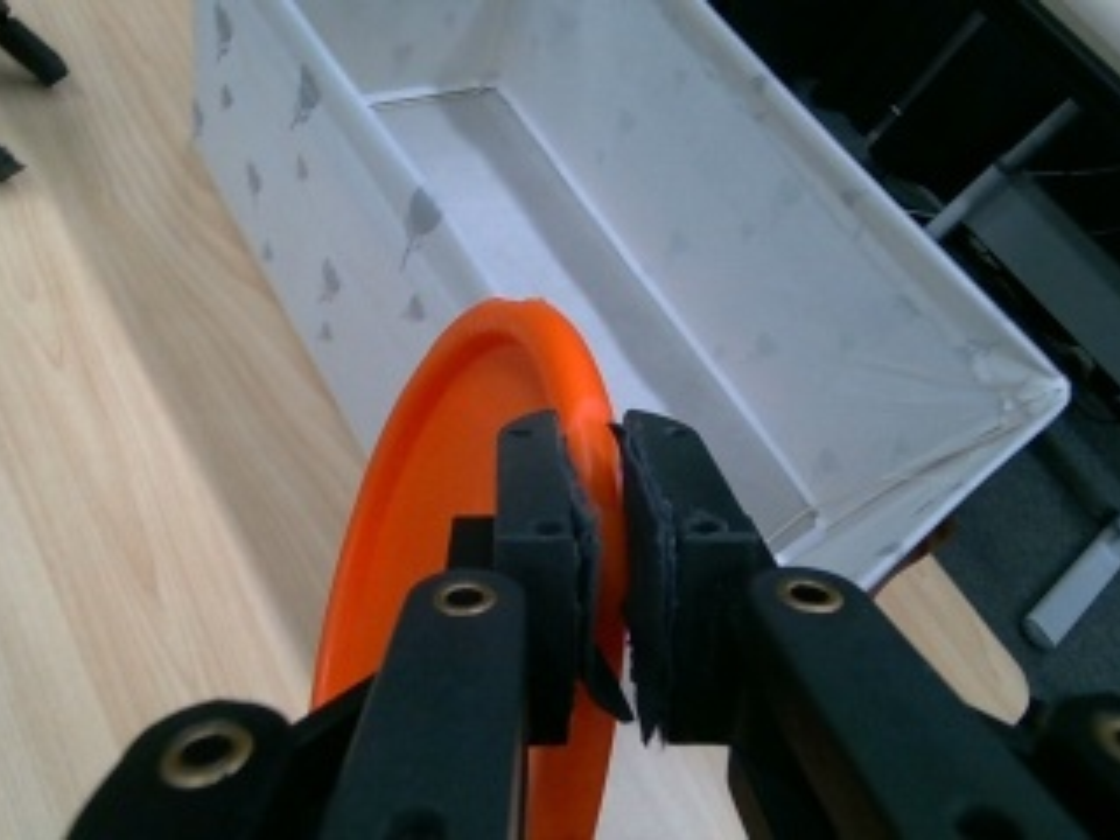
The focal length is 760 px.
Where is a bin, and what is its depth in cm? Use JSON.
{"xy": [701, 225], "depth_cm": 54.6}
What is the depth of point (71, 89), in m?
0.52
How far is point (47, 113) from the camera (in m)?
0.50
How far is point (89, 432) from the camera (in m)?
0.41
